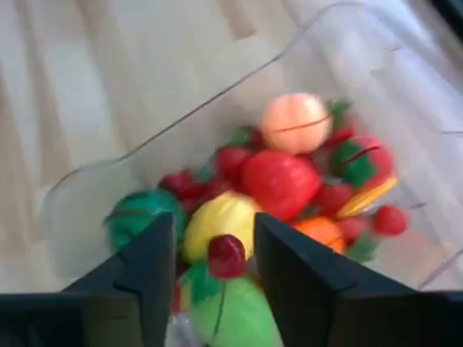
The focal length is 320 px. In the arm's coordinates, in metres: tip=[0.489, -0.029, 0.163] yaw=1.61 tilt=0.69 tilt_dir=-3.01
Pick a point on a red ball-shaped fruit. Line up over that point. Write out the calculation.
Red ball-shaped fruit: pixel (390, 216)
Spot straight below the gripper: (220, 256)
Gap right in the image ≈ 0.134 m
Gap up in the image ≈ 0.029 m
Image right, in the arm's axes = (cos(yaw), sin(yaw)) = (cos(1.61), sin(1.61)) = (-0.039, 0.999)
Image up, in the arm's axes = (-sin(yaw), cos(yaw)) = (-0.999, -0.039)
Move = gap right × image right + gap up × image up = 0.134 × (-0.039, 0.999) + 0.029 × (-0.999, -0.039) = (-0.034, 0.133) m
Goal = tip + move = (0.489, -0.029) + (-0.034, 0.133) = (0.455, 0.104) m
Length of the move = √((-0.034)² + 0.133²) = 0.137 m
Lined up before moving (within 0.02 m)? 0.137 ≥ 0.02, so no
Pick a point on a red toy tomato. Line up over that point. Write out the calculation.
Red toy tomato: pixel (281, 179)
Spot straight below the gripper: (220, 256)
Gap right in the image ≈ 0.044 m
Gap up in the image ≈ 0.049 m
Image right, in the arm's axes = (cos(yaw), sin(yaw)) = (cos(1.61), sin(1.61)) = (-0.039, 0.999)
Image up, in the arm's axes = (-sin(yaw), cos(yaw)) = (-0.999, -0.039)
Move = gap right × image right + gap up × image up = 0.044 × (-0.039, 0.999) + 0.049 × (-0.999, -0.039) = (-0.051, 0.042) m
Goal = tip + move = (0.489, -0.029) + (-0.051, 0.042) = (0.438, 0.013) m
Length of the move = √((-0.051)² + 0.042²) = 0.066 m
Lined up before moving (within 0.02 m)? 0.066 ≥ 0.02, so no
